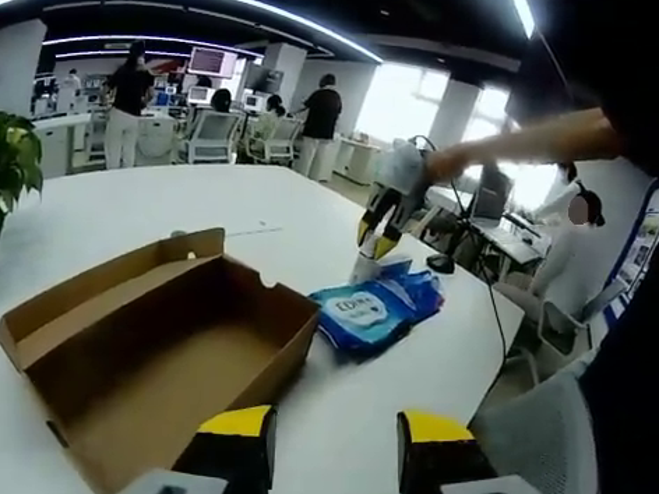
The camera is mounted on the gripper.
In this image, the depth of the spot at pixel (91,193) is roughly 615 millimetres.
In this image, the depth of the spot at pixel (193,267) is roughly 327 millimetres.
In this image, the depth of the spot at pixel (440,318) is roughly 542 millimetres.
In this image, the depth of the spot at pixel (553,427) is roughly 205 millimetres.
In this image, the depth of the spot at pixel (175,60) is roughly 4820 millimetres.
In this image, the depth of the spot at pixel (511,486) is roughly 44 millimetres.
